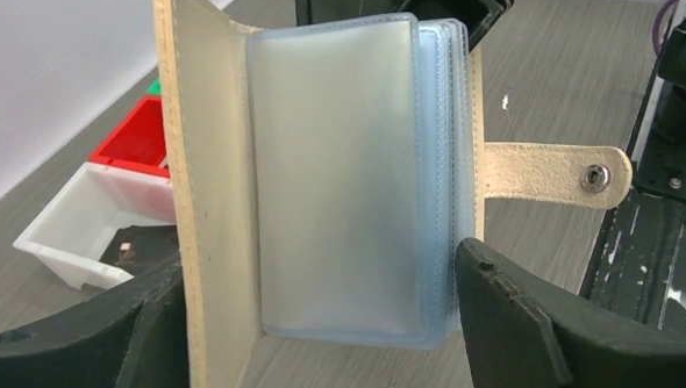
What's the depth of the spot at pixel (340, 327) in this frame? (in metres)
Approximately 0.14 m.

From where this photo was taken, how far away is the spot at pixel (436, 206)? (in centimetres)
Approximately 13 cm.

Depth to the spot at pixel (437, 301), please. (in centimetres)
Approximately 14 cm.

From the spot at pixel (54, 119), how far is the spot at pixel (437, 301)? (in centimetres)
Approximately 76 cm.

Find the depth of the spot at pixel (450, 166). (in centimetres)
Approximately 13 cm.

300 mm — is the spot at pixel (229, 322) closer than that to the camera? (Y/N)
Y.

